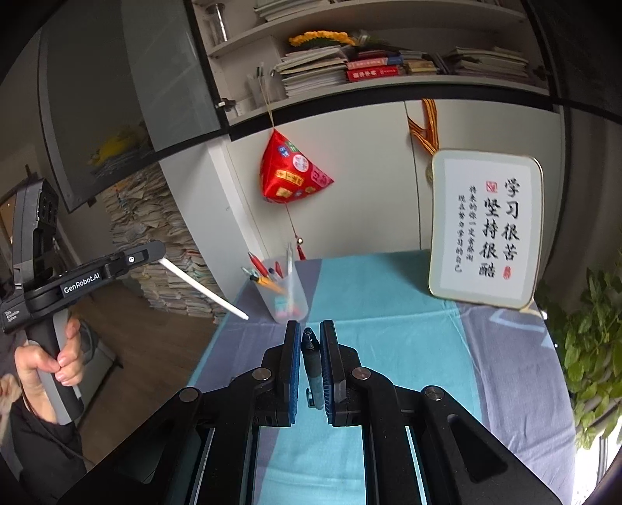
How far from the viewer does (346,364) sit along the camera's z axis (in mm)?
83

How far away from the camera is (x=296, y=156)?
1.781 ft

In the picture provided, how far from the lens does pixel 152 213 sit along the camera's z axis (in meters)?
0.94

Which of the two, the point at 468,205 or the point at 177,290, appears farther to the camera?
the point at 177,290

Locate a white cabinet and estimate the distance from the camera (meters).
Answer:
[350, 175], 0.613 meters

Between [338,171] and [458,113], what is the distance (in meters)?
0.37

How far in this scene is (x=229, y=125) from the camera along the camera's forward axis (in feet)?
1.99

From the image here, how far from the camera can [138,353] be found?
3.818ft

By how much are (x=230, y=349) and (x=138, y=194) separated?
95.0 centimetres

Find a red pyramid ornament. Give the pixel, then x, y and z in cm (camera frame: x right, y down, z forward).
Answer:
(292,175), at (-4.0, -21.1, 53.3)

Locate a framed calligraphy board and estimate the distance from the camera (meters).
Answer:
(486, 229), 0.288 meters

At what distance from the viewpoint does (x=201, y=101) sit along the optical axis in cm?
51.9

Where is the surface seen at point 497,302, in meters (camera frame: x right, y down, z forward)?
(0.300, 0.059, 0.293)

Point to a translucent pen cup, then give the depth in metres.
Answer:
(290,299), 0.383 metres

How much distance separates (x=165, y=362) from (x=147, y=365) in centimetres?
15.5

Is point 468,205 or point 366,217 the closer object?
point 468,205

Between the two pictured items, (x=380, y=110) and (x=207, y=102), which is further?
(x=207, y=102)

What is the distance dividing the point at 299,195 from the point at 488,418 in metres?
0.60

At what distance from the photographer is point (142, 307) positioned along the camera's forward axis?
1573mm

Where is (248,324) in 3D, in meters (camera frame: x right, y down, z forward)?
(-0.113, 0.111, 0.426)

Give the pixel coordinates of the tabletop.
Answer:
[389, 319]

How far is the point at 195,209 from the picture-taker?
0.73 meters

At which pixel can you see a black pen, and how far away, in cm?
(313,361), 11.6 cm
